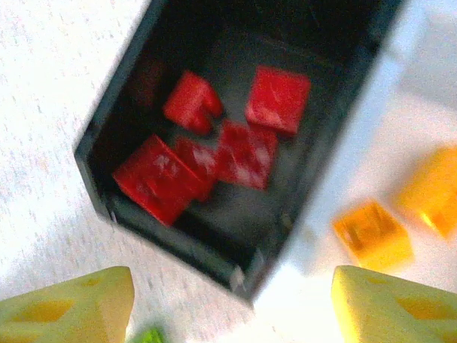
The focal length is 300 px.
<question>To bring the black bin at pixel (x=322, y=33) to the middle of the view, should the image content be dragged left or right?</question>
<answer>left</answer>
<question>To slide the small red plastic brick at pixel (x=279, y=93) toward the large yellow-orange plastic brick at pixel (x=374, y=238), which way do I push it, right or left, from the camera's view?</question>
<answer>right</answer>
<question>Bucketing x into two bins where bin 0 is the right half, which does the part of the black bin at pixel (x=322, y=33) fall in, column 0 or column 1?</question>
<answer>column 0</answer>
